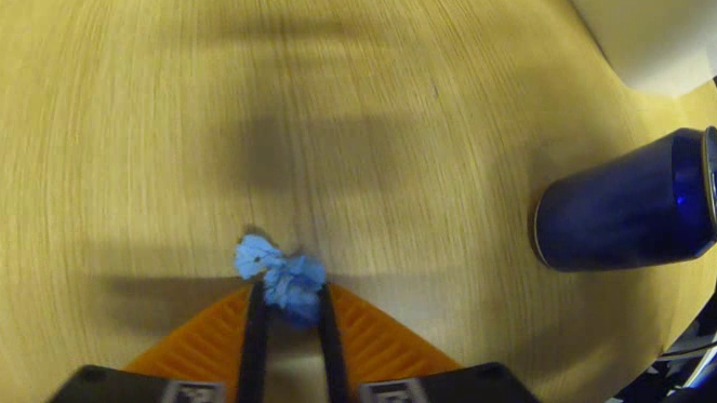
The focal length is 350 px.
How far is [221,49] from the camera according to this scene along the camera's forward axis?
0.16 m

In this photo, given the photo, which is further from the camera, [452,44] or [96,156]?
[452,44]

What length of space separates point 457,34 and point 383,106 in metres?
0.09

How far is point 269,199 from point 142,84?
99mm

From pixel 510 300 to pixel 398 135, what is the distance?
133mm

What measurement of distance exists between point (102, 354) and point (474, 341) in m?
0.21

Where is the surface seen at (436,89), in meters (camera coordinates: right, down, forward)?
(0.047, -0.071, 0.187)

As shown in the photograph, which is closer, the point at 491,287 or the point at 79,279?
the point at 79,279

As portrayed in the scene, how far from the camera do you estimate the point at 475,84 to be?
7.75 inches

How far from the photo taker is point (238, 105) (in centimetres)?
15.9

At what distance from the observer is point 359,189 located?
0.563 ft

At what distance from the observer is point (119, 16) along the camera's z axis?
0.14 meters

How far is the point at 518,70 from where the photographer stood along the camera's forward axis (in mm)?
211

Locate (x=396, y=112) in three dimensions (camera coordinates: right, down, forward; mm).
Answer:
(21, -53, 179)

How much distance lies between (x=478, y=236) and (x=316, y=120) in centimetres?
11.4

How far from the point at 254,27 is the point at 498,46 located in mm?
165

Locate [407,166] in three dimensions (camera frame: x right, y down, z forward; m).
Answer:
(0.026, -0.020, 0.179)

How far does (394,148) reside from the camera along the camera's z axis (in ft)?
0.58

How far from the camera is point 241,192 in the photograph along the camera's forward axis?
0.514ft

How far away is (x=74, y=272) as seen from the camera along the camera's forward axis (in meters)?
0.13
